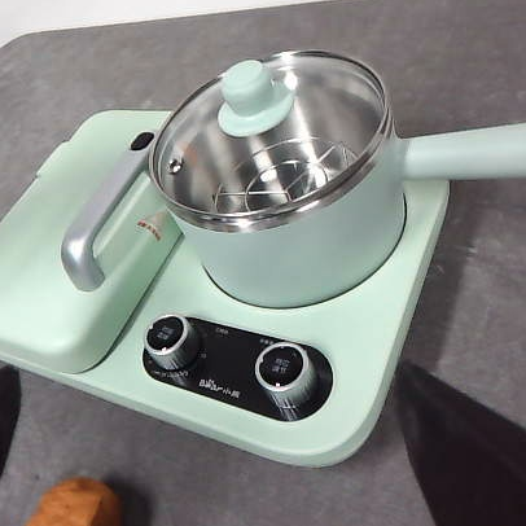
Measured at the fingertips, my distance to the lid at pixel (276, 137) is 26 cm.
